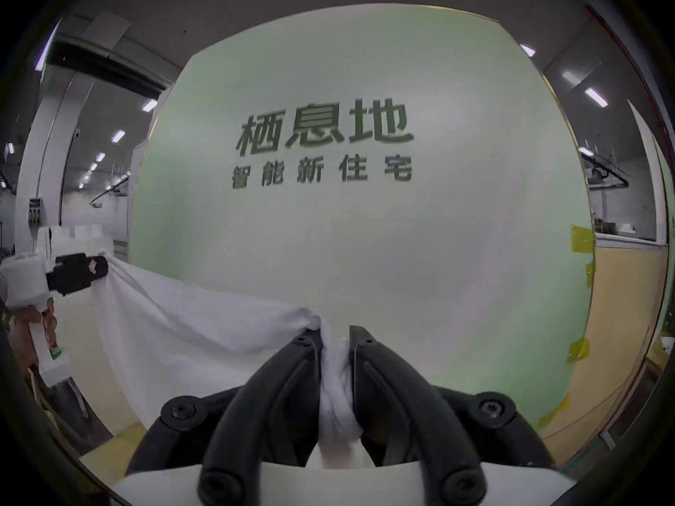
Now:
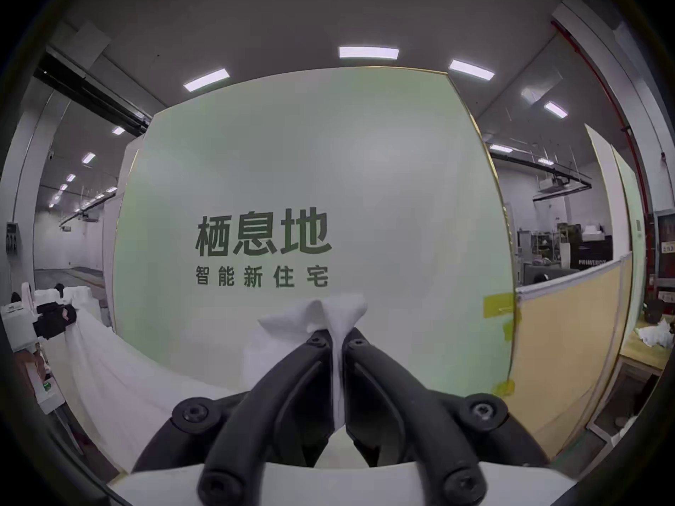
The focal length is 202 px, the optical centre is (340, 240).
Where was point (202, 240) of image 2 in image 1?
[244, 139]
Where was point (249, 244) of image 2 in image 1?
[308, 135]
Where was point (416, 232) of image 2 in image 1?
[503, 139]
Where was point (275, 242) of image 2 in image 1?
[342, 131]
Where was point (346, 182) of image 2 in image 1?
[422, 81]
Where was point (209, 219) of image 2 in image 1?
[257, 118]
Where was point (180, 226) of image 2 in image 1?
[219, 131]
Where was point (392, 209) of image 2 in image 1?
[475, 111]
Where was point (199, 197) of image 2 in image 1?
[246, 101]
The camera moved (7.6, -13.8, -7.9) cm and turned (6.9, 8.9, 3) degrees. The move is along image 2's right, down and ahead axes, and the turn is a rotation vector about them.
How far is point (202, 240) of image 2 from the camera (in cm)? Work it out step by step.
Match in image 1: (244, 139)
Lens distortion: too large to triangulate
Estimated depth ≈ 38.4 cm
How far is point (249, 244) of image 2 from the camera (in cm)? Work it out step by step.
Match in image 1: (308, 135)
Lens distortion: too large to triangulate
Estimated depth ≈ 38.1 cm
